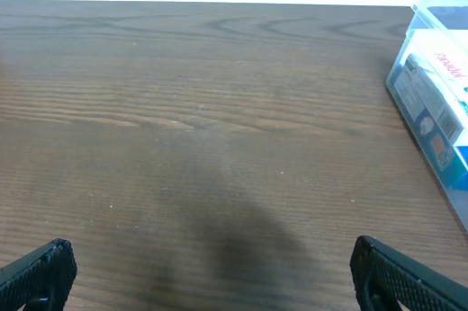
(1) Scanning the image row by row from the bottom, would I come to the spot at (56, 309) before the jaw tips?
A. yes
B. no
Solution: A
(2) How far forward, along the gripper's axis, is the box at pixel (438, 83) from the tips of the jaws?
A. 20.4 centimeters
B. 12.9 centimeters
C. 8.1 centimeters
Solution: A
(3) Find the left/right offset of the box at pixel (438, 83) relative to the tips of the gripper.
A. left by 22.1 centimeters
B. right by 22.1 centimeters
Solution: B
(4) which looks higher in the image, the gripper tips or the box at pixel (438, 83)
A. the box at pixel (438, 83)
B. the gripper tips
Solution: A
